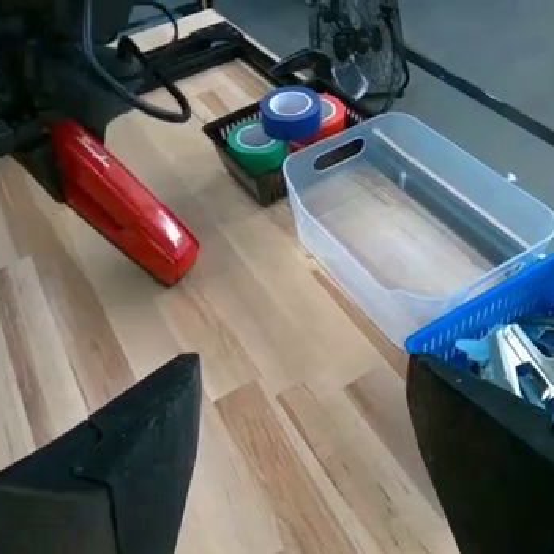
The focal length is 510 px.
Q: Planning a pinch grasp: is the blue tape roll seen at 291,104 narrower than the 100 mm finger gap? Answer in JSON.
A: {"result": true}
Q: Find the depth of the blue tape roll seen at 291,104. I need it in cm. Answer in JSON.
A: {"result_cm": 52.4}
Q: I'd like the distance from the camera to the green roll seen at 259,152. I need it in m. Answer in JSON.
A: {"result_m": 0.509}
